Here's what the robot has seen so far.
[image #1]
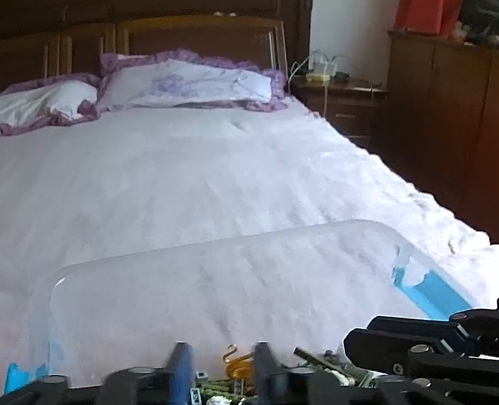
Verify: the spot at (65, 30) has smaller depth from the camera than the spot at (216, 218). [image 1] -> No
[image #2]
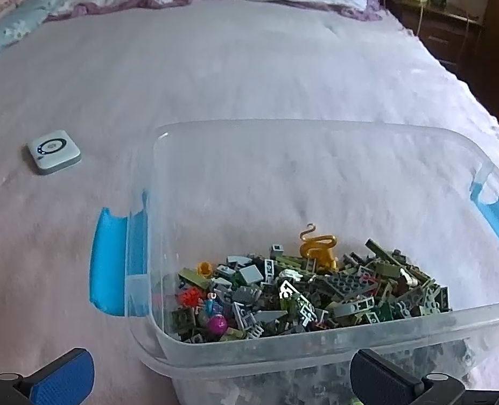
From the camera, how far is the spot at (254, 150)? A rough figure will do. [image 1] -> The spot at (254, 150) sits about 993 millimetres away.
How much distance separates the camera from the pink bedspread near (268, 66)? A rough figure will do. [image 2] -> Somewhere near 810 millimetres.
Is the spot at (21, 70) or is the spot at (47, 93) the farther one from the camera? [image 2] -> The spot at (21, 70) is further away.
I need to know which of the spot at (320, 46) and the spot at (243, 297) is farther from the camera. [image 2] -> Looks like the spot at (320, 46).
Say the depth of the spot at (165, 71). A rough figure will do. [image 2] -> I'd say 757 millimetres.
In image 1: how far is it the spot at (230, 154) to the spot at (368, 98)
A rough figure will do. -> It's about 1033 millimetres.
